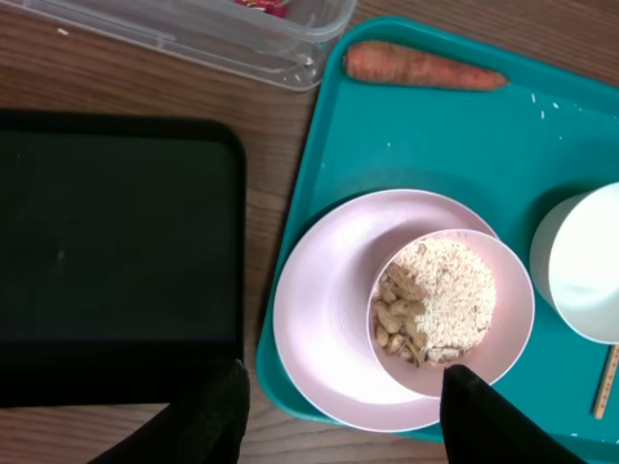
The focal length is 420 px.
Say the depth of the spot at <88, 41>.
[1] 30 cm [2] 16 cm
[1] 30 cm
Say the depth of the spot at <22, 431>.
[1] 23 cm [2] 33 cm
[2] 33 cm
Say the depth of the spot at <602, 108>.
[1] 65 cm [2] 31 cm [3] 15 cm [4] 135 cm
[2] 31 cm
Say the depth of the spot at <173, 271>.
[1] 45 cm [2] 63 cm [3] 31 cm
[3] 31 cm
